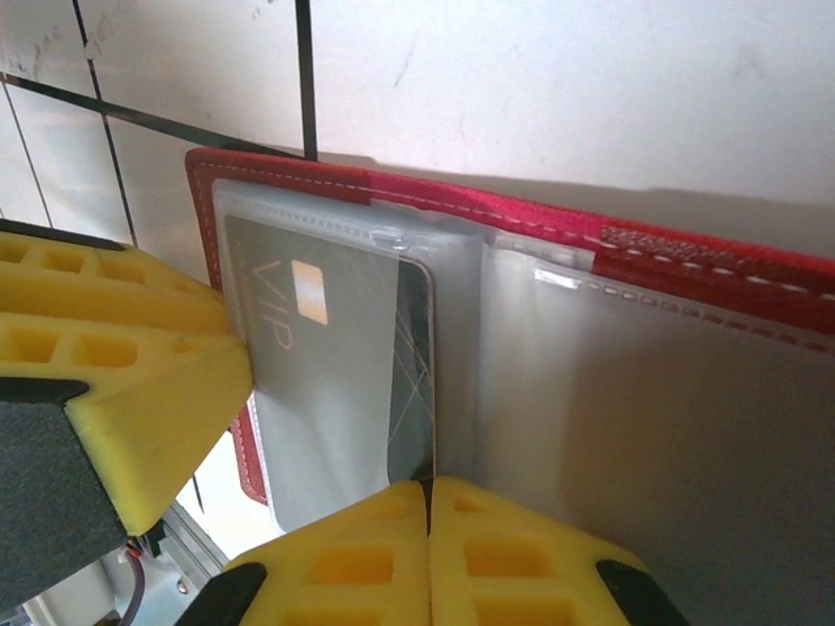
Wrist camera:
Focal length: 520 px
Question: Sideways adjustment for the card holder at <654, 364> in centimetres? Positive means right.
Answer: +2.7

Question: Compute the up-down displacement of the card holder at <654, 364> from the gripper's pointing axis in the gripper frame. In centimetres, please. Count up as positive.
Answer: +3.9

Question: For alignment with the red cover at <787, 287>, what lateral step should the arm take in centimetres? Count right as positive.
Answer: +3.5

